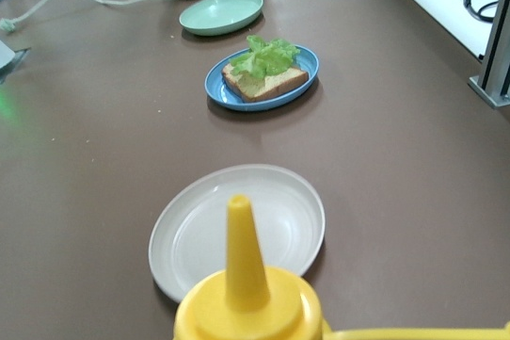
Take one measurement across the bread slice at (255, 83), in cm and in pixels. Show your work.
True span ~ 12.7 cm
Edges: (226, 82), (299, 86)
Span in pixels = sqrt((299 - 226)**2 + (86 - 82)**2) = 73 px
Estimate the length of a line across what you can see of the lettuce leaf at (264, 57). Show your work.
True span ~ 9.2 cm
Edges: (240, 54), (293, 62)
Span in pixels = sqrt((293 - 240)**2 + (62 - 54)**2) = 54 px
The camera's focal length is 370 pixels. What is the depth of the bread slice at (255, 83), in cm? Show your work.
Distance = focal length * true span / span in pixels = 370 * 12.7 / 73 = 64.4 cm
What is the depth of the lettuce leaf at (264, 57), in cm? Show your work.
Distance = focal length * true span / span in pixels = 370 * 9.2 / 54 = 63.0 cm
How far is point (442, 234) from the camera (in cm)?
38.5
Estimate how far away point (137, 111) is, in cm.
64.8
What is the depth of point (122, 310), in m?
0.386
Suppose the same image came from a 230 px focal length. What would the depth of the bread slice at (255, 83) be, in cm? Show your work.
Distance = focal length * true span / span in pixels = 230 * 12.7 / 73 = 40.0 cm
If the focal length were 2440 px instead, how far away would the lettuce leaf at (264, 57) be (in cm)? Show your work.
Distance = focal length * true span / span in pixels = 2440 * 9.2 / 54 = 415.7 cm
